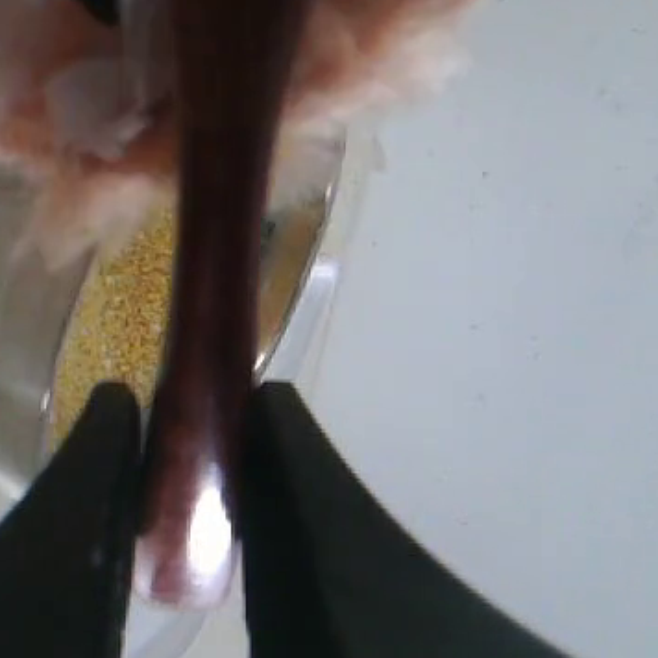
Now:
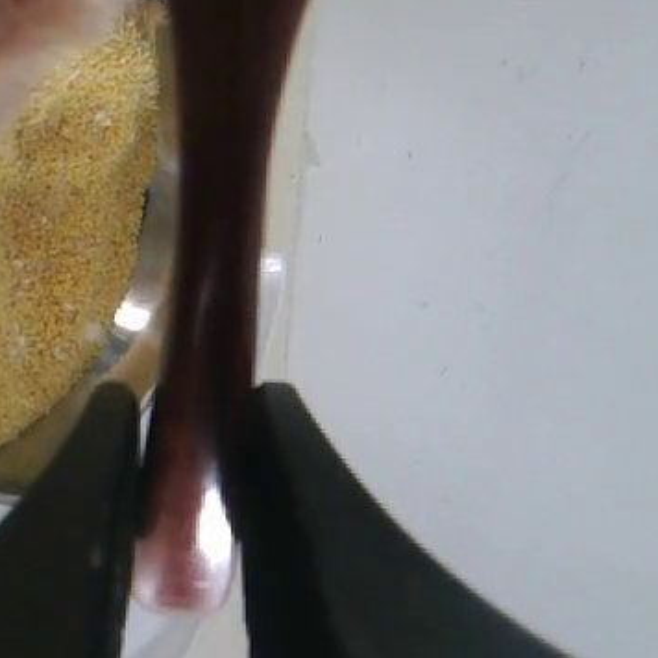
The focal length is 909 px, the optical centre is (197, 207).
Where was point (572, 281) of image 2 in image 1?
[636, 330]
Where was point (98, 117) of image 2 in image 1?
hidden
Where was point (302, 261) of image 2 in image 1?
[351, 271]
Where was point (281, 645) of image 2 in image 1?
on the gripper
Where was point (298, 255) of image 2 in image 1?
[348, 263]
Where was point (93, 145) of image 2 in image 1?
hidden
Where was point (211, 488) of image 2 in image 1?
moved
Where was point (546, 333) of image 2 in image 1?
[599, 378]
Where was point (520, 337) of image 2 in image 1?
[570, 378]
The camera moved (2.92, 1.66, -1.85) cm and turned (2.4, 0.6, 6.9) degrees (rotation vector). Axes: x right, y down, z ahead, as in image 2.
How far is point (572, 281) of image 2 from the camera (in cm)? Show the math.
Same point in image 1: (636, 330)
Lens distortion: small
Without the rotation = (636, 330) rotated by (-2.4, -0.6, -6.9) degrees = (640, 315)
Shift in x = 640 - 572 = 68 px
Pixels from centre = 640 - 197 = 443 px
Depth = (focal length * move right - pixels from centre * move ahead) / shift = (909 * 2.92 - 443 * (-1.85)) / 68 = (2654.28 - (-819.55)) / 68 = 3473.83 / 68 = 51.1 cm
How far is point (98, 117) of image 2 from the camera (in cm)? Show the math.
Same point in image 1: hidden, so can't triangulate
Depth by eye ~ 26.6 cm
